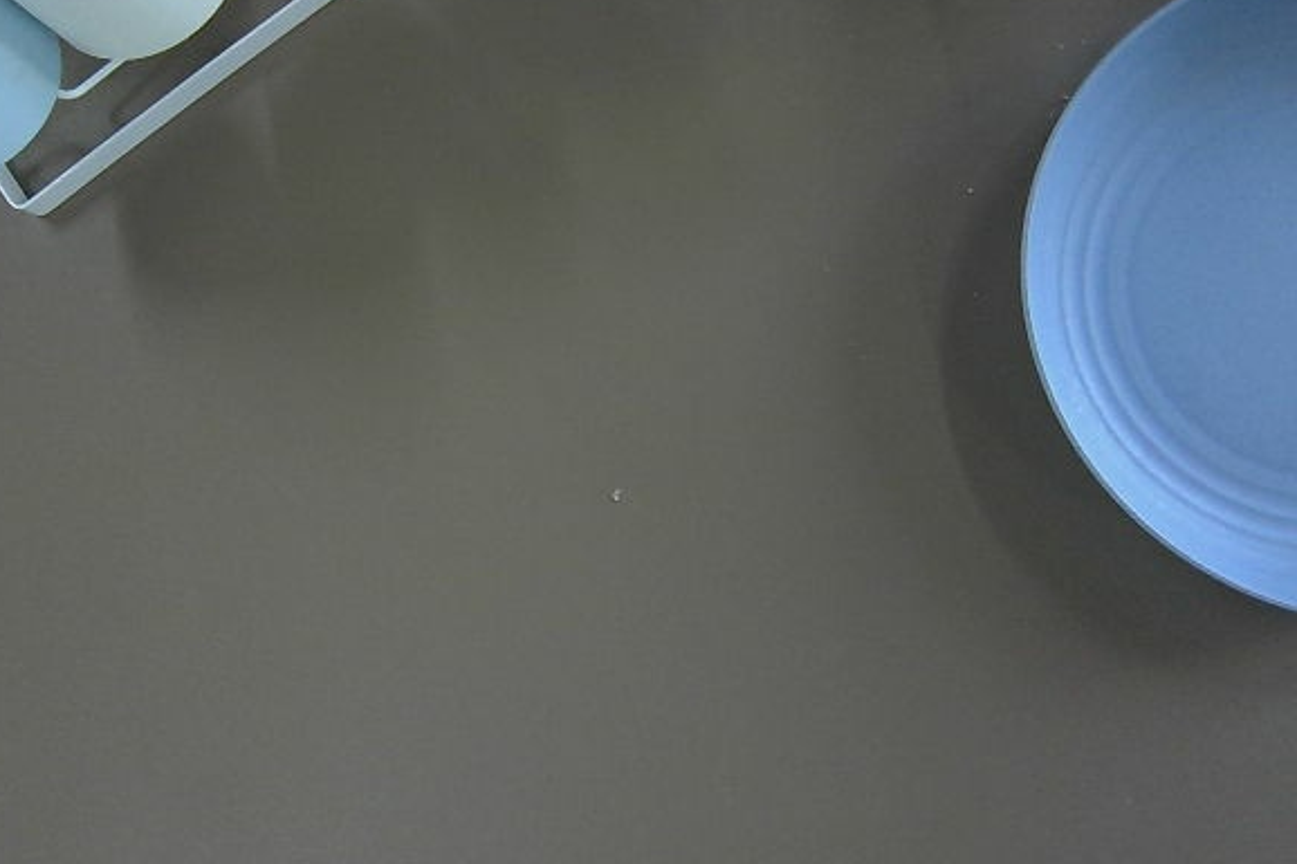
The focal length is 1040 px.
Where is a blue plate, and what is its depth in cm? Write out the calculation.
Location: (1158, 241)
Edges: (1160, 14), (1160, 537)
Apparent size = 537 - 14 = 523 px
Actual size ≈ 17.7 cm
Distance = focal length × actual size / apparent size = 1040 × 17.7 / 523 = 35.2 cm
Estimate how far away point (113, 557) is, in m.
0.41
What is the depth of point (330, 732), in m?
0.39
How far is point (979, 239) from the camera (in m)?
0.38
